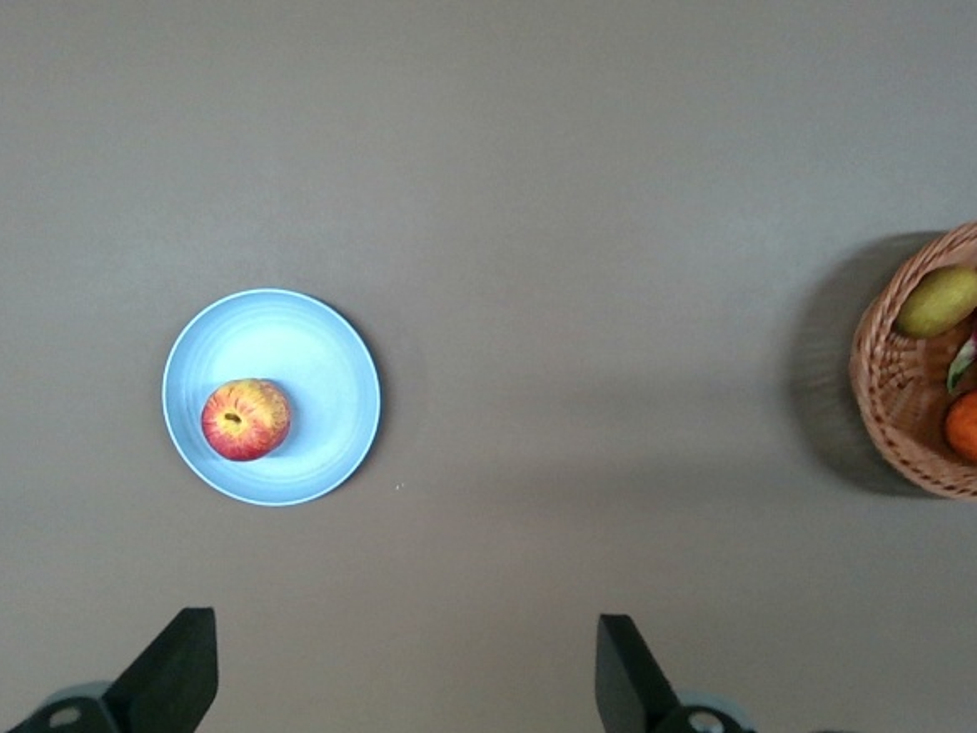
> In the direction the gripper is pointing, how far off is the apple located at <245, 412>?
roughly 38.5 cm
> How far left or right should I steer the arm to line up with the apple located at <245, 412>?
16.2 cm to the left
